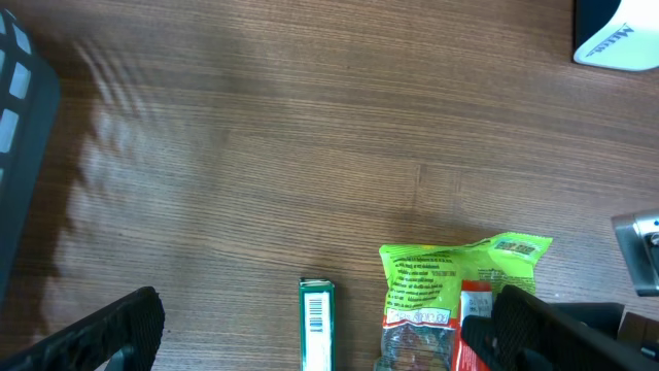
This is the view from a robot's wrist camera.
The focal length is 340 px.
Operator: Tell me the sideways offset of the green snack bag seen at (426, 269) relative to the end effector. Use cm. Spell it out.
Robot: Seven centimetres to the right.
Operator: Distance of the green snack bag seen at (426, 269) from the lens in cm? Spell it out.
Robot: Twenty-four centimetres.
